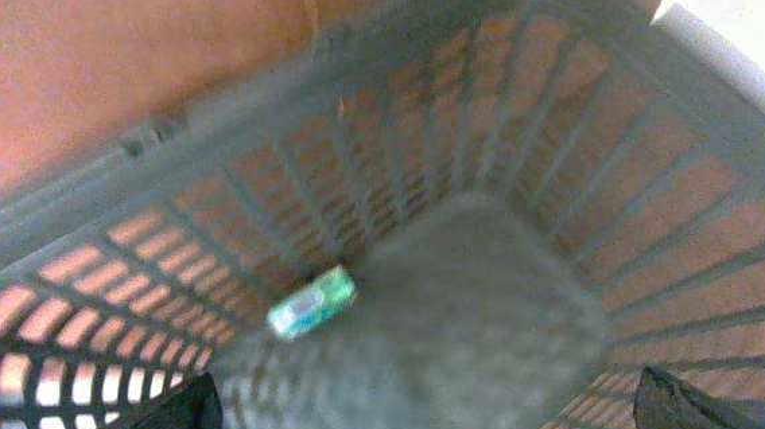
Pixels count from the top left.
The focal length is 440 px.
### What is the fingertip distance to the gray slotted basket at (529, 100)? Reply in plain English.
The gap from the gripper tips to the gray slotted basket is around 29 cm.

